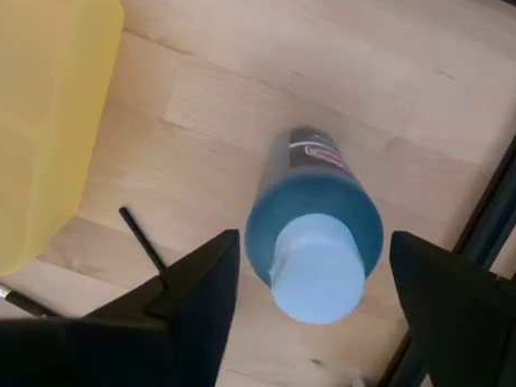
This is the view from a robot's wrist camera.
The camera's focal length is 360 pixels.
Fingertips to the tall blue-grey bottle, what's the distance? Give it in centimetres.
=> about 0.8 cm
